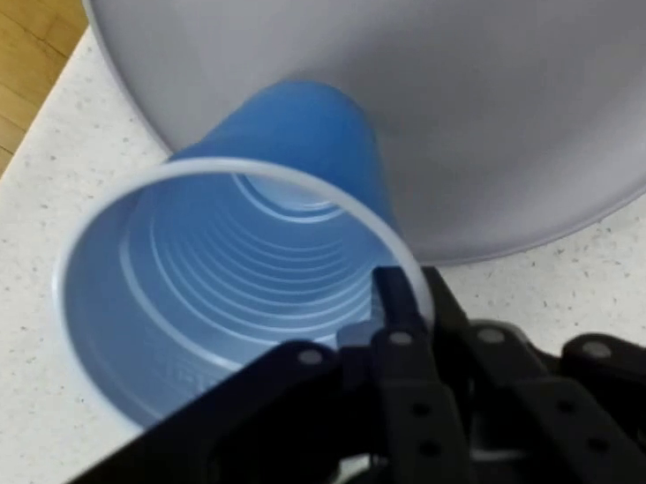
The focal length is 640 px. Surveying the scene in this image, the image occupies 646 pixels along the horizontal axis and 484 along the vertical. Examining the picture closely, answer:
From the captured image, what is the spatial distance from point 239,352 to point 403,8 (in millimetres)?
147

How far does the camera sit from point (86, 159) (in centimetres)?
28.9

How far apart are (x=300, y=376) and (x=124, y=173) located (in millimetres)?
208

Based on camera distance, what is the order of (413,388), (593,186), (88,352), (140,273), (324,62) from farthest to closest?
(593,186)
(324,62)
(140,273)
(88,352)
(413,388)

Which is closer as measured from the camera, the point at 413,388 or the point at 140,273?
the point at 413,388

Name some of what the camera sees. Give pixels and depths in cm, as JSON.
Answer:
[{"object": "plate", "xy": [480, 91], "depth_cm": 26.8}, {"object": "tilted blue cup", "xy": [242, 257], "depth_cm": 22.1}]

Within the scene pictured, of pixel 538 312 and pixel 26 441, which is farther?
pixel 26 441

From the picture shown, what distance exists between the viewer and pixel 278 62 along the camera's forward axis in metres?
0.263

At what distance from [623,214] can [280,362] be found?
0.237 meters

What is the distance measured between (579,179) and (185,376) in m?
0.190

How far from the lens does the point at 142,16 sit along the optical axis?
25.0cm

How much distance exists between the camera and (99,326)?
0.570 ft

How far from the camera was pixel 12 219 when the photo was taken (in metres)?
0.306

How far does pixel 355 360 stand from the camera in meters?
0.125

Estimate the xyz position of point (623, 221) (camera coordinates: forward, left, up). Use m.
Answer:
(0.303, -0.138, 0.009)

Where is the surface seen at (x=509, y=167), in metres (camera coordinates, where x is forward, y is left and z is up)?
(0.284, -0.081, 0.033)

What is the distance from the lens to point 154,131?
264 millimetres

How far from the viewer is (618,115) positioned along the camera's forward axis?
27.1cm
